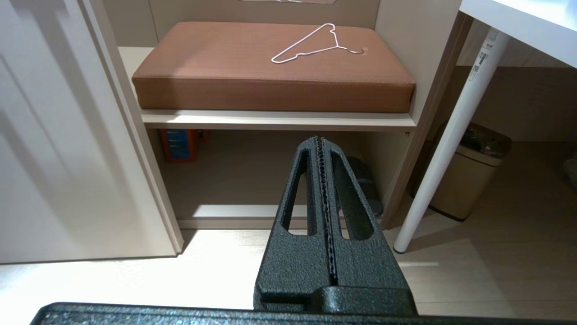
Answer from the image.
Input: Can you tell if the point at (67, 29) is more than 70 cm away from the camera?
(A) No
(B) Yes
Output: A
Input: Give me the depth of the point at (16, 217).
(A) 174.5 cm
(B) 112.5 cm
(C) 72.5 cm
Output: C
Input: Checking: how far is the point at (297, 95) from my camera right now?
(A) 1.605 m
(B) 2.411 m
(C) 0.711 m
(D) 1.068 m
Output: C
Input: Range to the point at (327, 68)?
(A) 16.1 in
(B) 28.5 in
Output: B
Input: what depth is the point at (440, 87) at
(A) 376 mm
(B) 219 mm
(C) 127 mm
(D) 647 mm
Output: D
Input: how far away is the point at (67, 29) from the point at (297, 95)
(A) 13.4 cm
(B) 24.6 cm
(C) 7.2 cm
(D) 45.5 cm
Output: D
